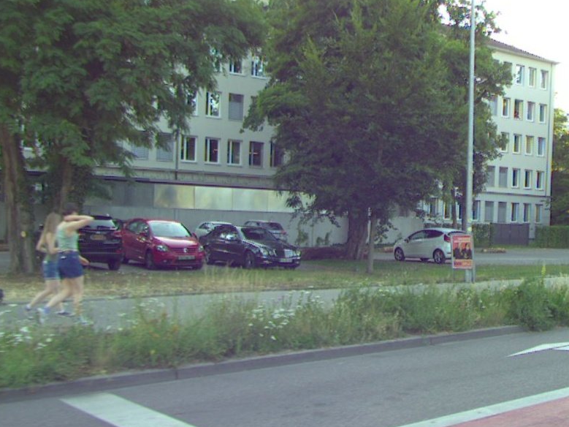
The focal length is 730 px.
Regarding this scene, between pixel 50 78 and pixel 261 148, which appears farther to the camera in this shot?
pixel 261 148

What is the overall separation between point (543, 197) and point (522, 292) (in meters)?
57.3

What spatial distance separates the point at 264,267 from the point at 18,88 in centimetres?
868

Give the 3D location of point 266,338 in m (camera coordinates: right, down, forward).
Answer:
(-0.22, 1.50, 9.07)

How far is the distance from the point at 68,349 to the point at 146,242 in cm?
1533

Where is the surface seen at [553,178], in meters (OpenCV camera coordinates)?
(27.01, -3.43, 71.79)

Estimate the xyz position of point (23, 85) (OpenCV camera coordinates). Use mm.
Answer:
(-5212, -2443, 14883)

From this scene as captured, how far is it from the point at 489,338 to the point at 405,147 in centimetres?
1127

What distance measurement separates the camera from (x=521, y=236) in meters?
56.2

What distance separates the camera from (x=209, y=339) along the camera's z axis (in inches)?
335

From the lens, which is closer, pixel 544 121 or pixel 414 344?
pixel 414 344

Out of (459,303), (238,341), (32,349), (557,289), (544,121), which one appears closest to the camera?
(32,349)

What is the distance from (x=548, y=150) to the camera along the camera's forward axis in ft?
234

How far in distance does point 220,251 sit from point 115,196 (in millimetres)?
15254

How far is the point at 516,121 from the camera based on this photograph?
226ft

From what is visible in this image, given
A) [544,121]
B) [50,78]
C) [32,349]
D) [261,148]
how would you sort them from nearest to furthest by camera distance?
[32,349]
[50,78]
[261,148]
[544,121]

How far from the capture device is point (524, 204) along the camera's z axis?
69.6 m

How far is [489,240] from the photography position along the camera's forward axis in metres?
53.7

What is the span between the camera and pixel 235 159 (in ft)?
178

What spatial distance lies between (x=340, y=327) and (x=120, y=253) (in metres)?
12.5

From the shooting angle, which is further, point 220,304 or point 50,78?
point 50,78

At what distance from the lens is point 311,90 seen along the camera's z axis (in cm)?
2101

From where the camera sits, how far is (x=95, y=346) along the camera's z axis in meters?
7.95
